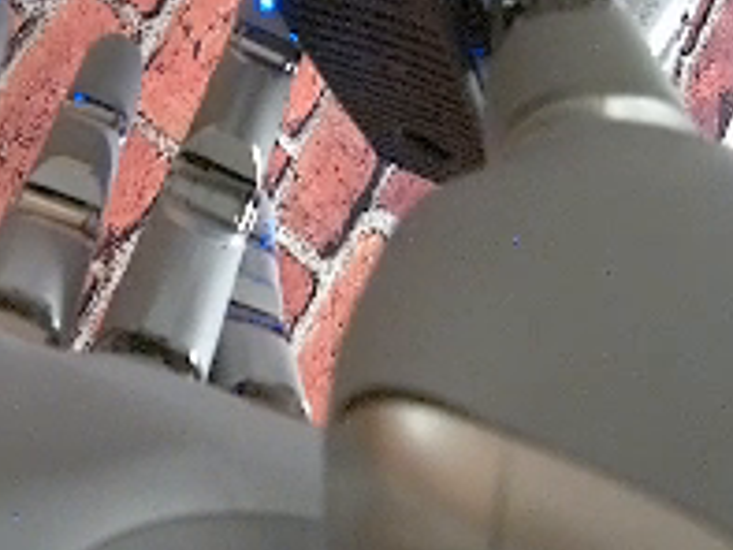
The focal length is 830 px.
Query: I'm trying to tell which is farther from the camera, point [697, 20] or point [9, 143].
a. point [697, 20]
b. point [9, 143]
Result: a. point [697, 20]
